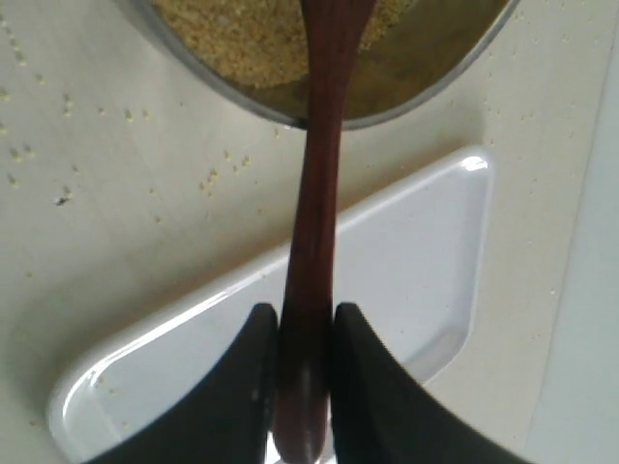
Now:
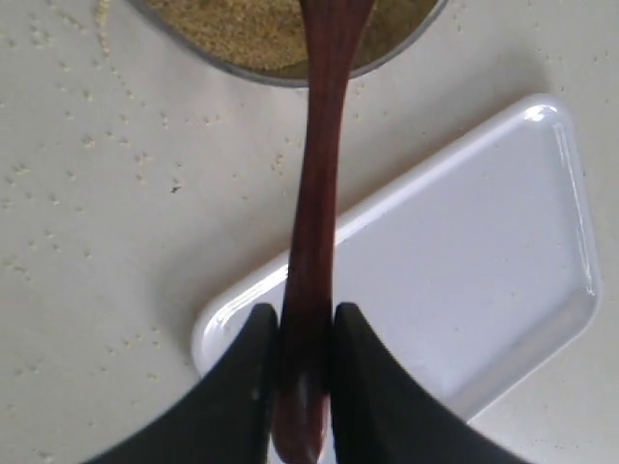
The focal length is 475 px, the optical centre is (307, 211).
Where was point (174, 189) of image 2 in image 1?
[61, 201]
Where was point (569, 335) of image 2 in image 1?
[437, 369]
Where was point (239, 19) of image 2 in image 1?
[237, 12]
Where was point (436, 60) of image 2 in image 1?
hidden
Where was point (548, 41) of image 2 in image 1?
[494, 93]
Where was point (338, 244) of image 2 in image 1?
[258, 279]
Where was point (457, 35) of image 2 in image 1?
hidden
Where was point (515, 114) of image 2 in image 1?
[453, 163]
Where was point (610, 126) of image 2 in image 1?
[515, 182]
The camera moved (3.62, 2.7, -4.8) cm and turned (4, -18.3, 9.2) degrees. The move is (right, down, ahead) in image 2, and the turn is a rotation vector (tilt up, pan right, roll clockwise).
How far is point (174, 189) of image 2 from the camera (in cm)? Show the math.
Same point in image 1: (61, 201)
Lens distortion: small
With the camera's turn undone = (61, 201) rotated by (-4, 18.3, -9.2) degrees = (234, 258)
Disparity in y = 258 − 189 = 69 px
Pixels from centre = 258 − 211 = 47 px
Depth = (focal length × move down − pixels from centre × move ahead) / disparity = (475 × 2.7 − 47 × (-4.8)) / 69 = (1282.5 − (-225.6)) / 69 = 1508.1 / 69 = 21.9 cm
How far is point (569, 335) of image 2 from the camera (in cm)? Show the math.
Same point in image 1: (437, 369)
Lens distortion: small
With the camera's turn undone = (437, 369) rotated by (-4, 18.3, -9.2) degrees = (663, 396)
Disparity in x = 663 − 569 = 94 px
Pixels from centre = 663 − 307 = 356 px
Depth = (focal length × move right − pixels from centre × move ahead) / disparity = (475 × 3.62 − 356 × (-4.8)) / 94 = (1719.5 − (-1708.8)) / 94 = 3428.3 / 94 = 36.5 cm
